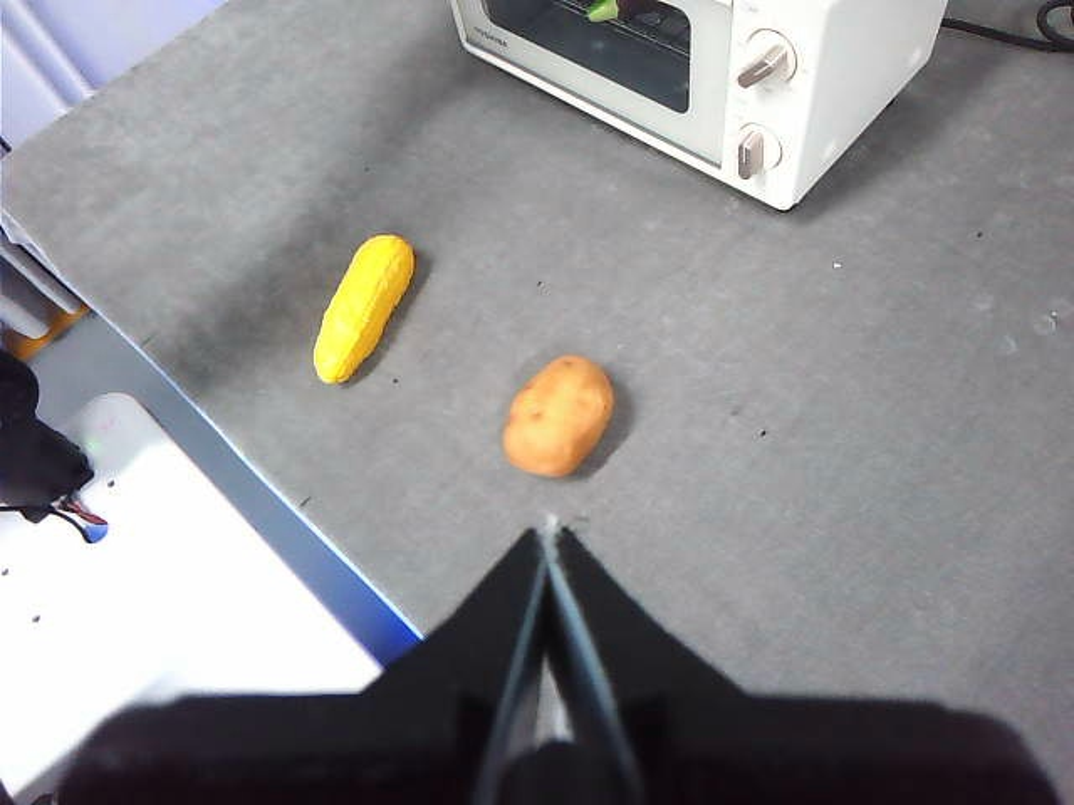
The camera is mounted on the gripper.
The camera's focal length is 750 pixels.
the yellow ribbed corn cob or the potato larger: The yellow ribbed corn cob
the potato width estimate: 6.1 centimetres
farther from viewpoint the potato vs the yellow ribbed corn cob: The yellow ribbed corn cob
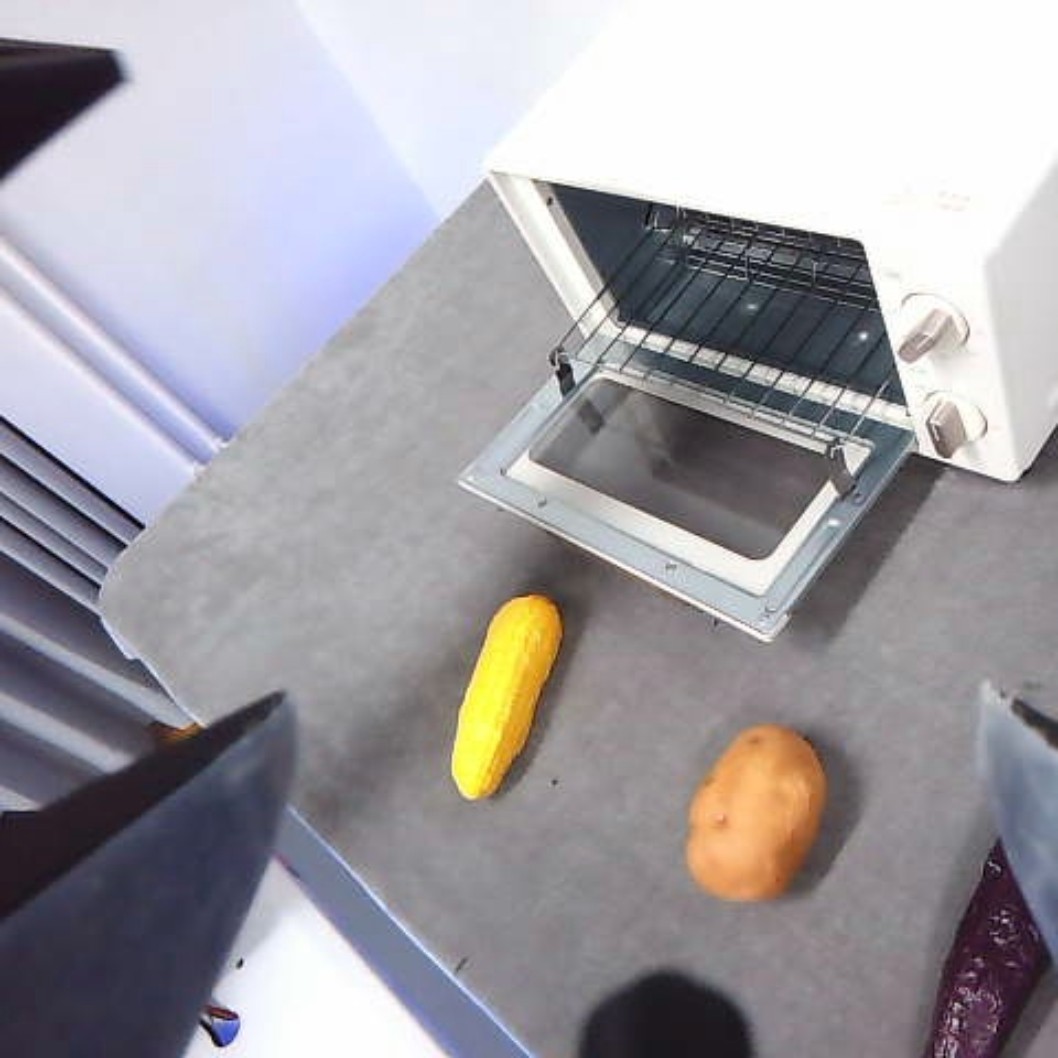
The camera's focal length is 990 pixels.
the corn cob at (525,629) width estimate: 4.2 centimetres
farther from viewpoint the corn cob at (525,629) vs the potato: The corn cob
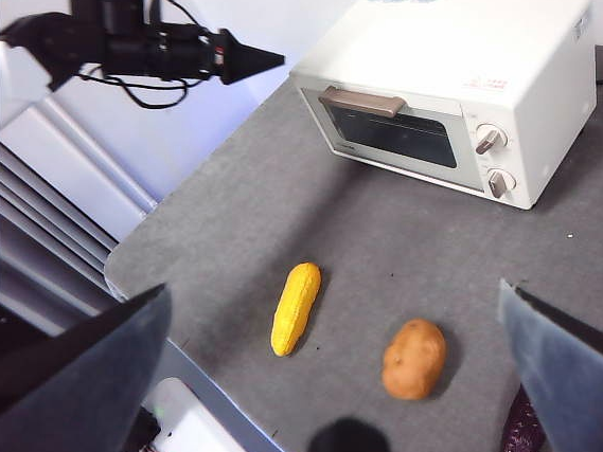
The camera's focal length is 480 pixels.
farther from viewpoint the potato vs the corn cob: The corn cob
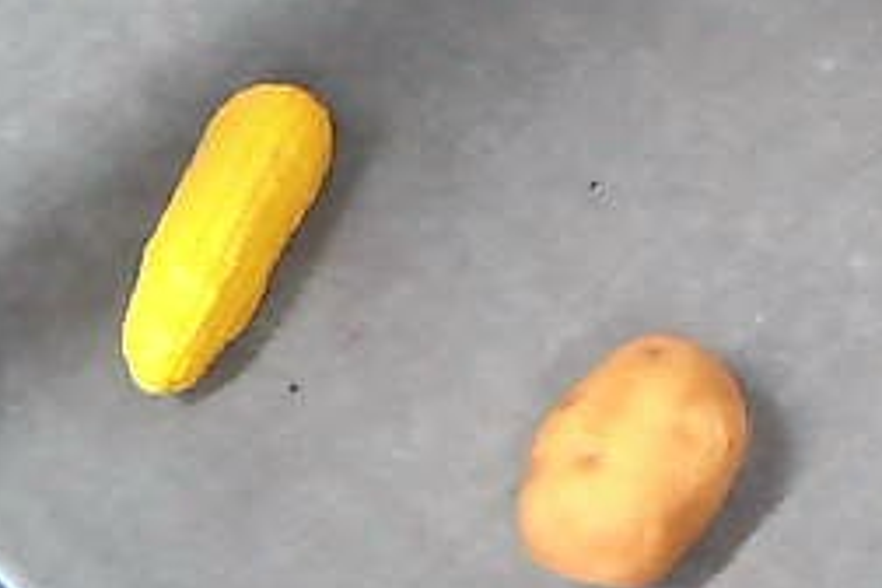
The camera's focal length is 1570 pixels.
farther from viewpoint the potato vs the yellow ribbed corn cob: The yellow ribbed corn cob
